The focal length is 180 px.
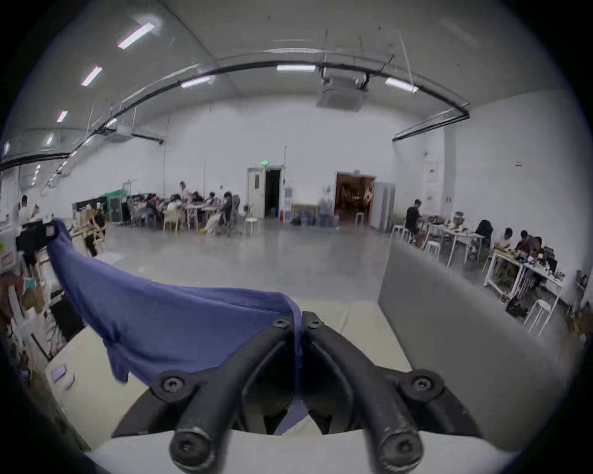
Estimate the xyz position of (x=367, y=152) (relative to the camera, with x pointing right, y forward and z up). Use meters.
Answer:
(2.802, 6.076, 3.338)

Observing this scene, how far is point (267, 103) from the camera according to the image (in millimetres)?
5683

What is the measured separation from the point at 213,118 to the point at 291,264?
705.0 cm

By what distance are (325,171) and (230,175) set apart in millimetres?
3781

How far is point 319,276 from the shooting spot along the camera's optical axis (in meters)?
2.96

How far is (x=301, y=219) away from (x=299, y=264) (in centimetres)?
327.3

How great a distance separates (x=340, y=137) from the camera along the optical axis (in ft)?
19.65

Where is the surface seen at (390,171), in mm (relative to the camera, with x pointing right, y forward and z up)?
(3812, 6176, 2680)

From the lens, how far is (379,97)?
15.393ft

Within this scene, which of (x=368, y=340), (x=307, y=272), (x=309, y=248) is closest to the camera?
(x=368, y=340)

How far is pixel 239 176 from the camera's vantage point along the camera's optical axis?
6477 mm

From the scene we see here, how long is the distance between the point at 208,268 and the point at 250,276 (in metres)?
0.88

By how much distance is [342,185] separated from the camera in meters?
6.77

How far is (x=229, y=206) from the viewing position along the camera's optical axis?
438.7 cm

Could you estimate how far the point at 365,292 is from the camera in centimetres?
248.0

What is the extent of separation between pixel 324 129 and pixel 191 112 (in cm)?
603.6

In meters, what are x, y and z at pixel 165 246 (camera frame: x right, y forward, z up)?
(-3.406, 3.755, -0.246)

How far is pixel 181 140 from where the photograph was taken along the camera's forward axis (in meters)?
6.02

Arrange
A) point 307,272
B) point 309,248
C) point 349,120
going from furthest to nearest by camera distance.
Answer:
point 349,120, point 309,248, point 307,272

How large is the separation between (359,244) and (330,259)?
156.0 centimetres

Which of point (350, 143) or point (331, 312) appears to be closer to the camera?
point (331, 312)

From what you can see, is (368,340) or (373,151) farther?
(373,151)
